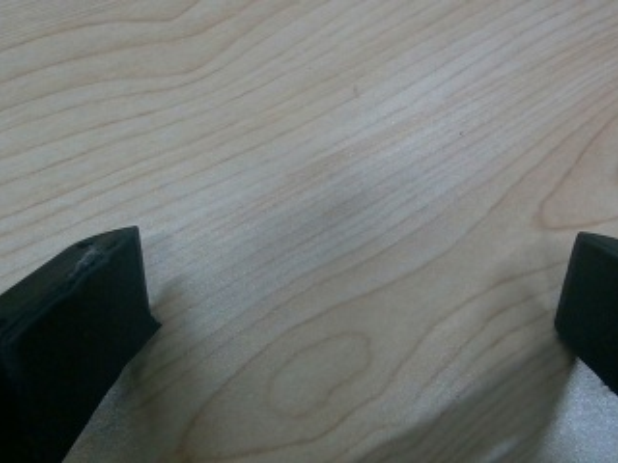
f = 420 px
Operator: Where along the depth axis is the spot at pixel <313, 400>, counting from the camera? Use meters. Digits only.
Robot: 0.089
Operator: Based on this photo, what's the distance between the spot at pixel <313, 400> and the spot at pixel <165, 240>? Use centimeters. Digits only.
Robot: 5.2
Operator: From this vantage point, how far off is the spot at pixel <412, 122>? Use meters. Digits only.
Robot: 0.119
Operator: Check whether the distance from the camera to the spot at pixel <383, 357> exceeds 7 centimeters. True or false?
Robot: True
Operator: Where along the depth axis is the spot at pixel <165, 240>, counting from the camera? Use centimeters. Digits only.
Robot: 10.4
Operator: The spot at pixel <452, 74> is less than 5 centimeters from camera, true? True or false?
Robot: False
